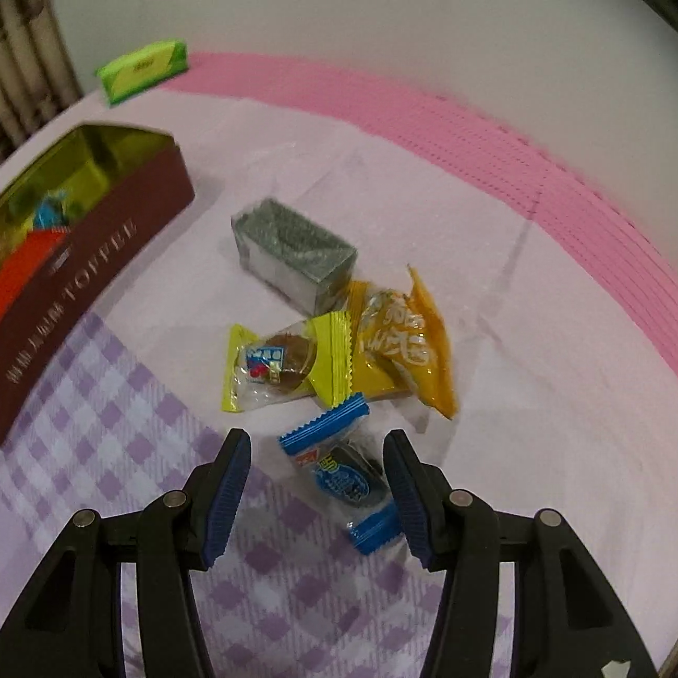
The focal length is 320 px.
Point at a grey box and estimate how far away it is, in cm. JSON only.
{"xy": [295, 251], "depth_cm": 13.8}
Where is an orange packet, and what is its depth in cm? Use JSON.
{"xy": [402, 339], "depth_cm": 12.8}
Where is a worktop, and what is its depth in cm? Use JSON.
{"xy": [501, 365], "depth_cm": 15.0}
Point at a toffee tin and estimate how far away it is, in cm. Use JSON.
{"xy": [58, 271], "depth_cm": 13.7}
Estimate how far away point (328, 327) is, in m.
0.142
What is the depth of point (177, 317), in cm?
16.1
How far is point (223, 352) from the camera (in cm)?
15.4
